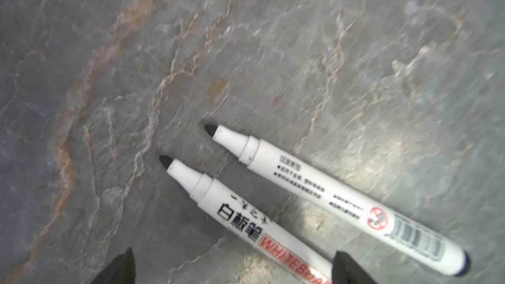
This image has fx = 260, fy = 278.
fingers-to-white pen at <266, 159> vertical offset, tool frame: Up: 27 millimetres.
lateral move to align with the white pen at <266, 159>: Right: 17 millimetres.
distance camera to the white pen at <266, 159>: 108 millimetres.
